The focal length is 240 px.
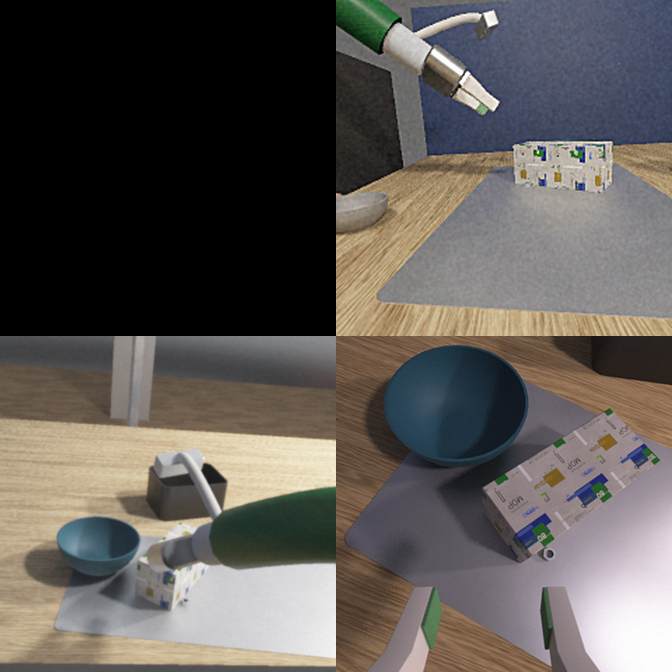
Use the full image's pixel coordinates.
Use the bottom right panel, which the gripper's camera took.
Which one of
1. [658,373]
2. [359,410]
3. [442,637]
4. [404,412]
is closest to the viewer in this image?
[442,637]

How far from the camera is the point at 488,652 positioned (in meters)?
0.236

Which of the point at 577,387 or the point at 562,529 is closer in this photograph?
the point at 562,529

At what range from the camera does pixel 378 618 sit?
0.786 feet

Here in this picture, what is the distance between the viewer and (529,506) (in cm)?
20.8

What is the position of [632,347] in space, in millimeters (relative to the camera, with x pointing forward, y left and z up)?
(311, -165, 201)

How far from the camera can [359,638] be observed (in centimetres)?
23.3

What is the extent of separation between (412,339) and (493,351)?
119mm

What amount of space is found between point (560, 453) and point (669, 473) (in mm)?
181

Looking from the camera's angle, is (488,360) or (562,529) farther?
(488,360)

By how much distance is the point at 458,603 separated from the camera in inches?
9.73

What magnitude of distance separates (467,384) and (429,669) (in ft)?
1.045

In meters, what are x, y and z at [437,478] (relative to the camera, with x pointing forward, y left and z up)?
(0.289, 0.079, 0.031)

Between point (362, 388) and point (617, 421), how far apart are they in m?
0.319

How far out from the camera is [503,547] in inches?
10.54

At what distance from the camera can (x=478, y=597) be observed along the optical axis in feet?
0.820

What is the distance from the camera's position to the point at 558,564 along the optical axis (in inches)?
10.45
